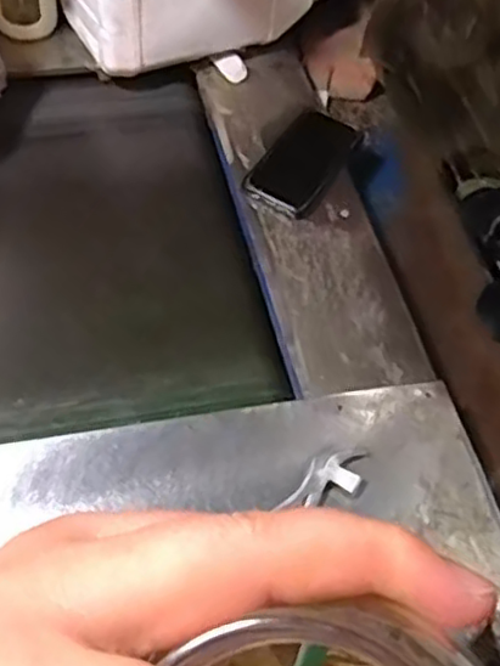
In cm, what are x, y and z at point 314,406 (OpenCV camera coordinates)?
(5.6, 6.5, 65.7)

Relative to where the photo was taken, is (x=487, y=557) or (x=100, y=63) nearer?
(x=487, y=557)

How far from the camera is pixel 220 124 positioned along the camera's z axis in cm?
87.1

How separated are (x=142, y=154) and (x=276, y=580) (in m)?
0.732

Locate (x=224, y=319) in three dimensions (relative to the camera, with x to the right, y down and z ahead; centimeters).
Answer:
(-2.6, -1.3, 74.5)

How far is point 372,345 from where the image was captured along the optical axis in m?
0.708

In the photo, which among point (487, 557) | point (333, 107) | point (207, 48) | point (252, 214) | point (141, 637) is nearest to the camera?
point (141, 637)

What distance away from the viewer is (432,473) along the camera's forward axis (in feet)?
2.093

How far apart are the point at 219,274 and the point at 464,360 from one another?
26.7cm

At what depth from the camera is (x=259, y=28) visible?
0.902 meters

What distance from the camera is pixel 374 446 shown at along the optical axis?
644 millimetres

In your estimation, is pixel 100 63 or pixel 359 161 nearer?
pixel 100 63

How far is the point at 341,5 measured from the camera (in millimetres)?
1088

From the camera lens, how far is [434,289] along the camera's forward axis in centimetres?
82.2

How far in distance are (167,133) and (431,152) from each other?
0.339m

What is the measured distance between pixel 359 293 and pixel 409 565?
2.023ft

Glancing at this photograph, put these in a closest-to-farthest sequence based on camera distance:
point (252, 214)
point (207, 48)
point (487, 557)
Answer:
point (487, 557)
point (252, 214)
point (207, 48)

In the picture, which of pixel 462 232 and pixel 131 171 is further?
pixel 462 232

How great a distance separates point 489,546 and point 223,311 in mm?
324

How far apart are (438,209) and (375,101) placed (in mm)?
184

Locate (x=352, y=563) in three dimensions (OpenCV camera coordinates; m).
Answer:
(0.019, 0.043, 0.138)

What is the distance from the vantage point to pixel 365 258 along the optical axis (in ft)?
2.550

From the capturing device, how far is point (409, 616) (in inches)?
5.57
